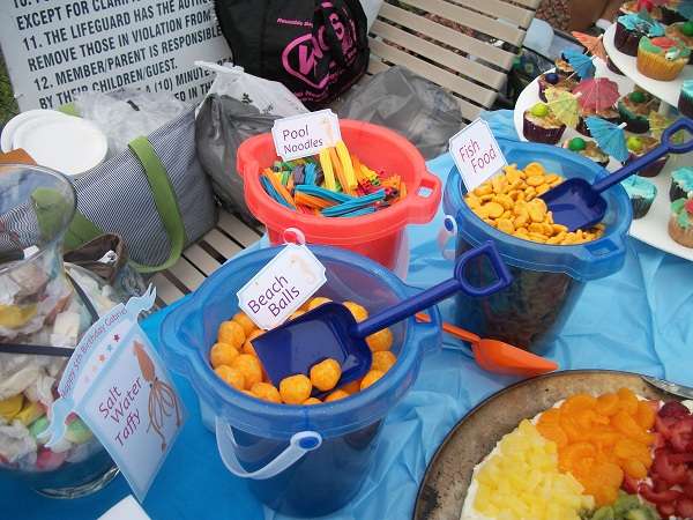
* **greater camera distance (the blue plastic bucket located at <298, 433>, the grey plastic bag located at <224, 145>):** the grey plastic bag
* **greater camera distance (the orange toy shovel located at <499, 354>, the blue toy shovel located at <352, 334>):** the orange toy shovel
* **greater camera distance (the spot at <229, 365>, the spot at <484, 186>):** the spot at <484, 186>
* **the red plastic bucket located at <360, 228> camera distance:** 879 mm
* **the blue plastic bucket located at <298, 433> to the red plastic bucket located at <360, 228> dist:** 245 mm
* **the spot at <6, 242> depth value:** 770 mm
